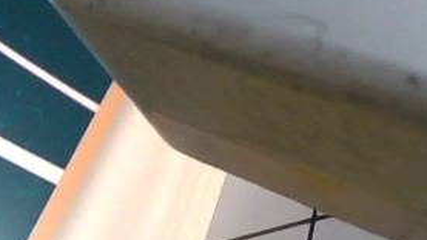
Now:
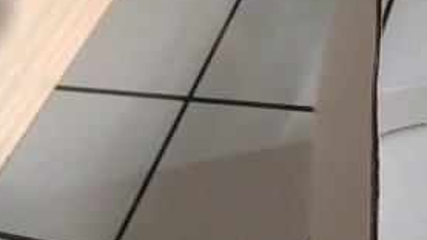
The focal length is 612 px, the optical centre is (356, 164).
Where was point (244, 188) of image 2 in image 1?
out of view
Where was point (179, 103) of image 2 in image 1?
[307, 225]
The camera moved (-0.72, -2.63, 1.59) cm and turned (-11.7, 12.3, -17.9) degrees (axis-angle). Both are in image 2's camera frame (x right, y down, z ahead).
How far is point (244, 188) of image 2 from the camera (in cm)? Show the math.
In image 1: out of view, so can't triangulate
Estimated depth ≈ 30.5 cm
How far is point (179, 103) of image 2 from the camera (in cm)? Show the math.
In image 1: (307, 225)
Lens distortion: small
Without the rotation = (307, 225) rotated by (11.7, -12.3, 17.9) degrees = (174, 61)
Shift in y = 61 - 103 = -42 px
Pixels from centre = 61 - 164 = -103 px
Depth = (focal length · move down - pixels from centre · move ahead) / shift = (612 · (-2.63) - (-103) · 1.59) / (-42) = (-1609.56 - (-163.77)) / (-42) = -1445.79 / (-42) = 34.4 cm
